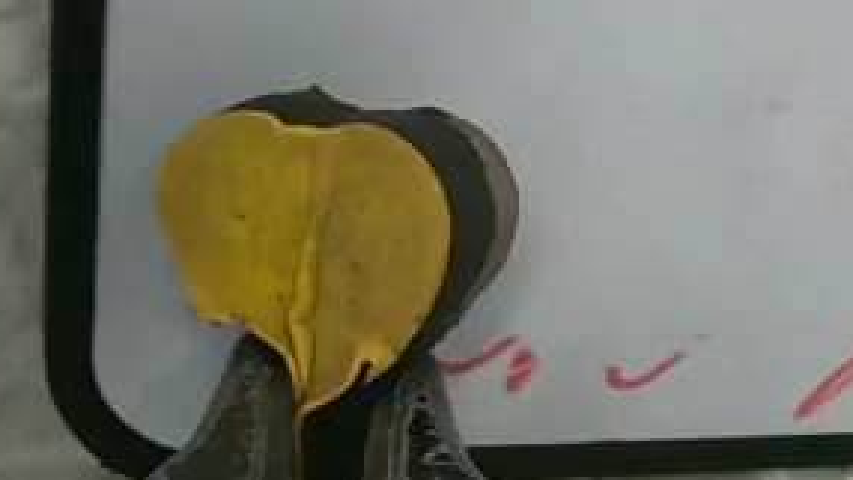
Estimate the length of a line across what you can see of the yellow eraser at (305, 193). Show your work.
True size ≈ 3.2 cm
Edge pixels: (219, 114), (450, 326)
Size in the image = √((450 - 219)² + (326 - 114)²) = 314 px
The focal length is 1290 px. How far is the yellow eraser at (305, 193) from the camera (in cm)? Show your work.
Depth = focal length × true size / size in the image = 1290 × 3.2 / 314 = 13.1 cm
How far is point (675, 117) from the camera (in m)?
0.170
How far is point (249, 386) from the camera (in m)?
0.122
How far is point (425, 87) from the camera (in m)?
0.160
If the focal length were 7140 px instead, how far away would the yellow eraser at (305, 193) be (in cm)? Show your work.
Depth = focal length × true size / size in the image = 7140 × 3.2 / 314 = 72.8 cm
